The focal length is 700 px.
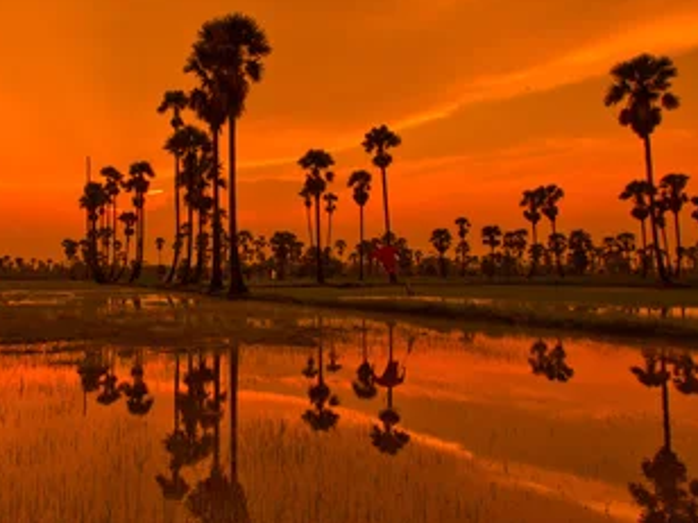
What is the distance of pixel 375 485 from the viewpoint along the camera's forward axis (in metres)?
9.97

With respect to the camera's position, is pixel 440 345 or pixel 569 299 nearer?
pixel 440 345

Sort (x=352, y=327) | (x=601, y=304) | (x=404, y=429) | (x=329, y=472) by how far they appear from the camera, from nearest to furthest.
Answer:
(x=329, y=472) < (x=404, y=429) < (x=352, y=327) < (x=601, y=304)

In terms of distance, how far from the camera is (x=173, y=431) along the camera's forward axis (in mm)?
12553

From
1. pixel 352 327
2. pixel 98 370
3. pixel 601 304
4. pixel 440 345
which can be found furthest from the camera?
pixel 601 304

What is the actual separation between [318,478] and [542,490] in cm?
299

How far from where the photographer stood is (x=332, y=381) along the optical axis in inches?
742

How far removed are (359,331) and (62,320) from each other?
1604 cm

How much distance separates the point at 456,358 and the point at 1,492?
1685 cm

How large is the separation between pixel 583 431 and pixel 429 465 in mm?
3886

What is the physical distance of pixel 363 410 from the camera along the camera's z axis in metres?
15.2

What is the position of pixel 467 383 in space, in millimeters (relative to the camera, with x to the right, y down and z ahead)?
(2893, 3090, 18896)

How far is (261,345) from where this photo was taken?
25.7 m

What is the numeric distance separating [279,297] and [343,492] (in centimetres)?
4608

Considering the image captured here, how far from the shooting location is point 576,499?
983 cm

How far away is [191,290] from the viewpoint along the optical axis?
69719 millimetres

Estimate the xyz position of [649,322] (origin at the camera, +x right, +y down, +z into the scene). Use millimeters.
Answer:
(12101, 2427, 31728)

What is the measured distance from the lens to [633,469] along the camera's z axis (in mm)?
11423

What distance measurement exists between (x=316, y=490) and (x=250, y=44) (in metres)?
51.3

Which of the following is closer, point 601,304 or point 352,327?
point 352,327

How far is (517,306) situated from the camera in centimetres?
4320

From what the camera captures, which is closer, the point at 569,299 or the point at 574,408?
the point at 574,408

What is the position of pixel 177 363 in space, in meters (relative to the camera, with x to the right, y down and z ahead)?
(-5.26, 3.12, 20.92)
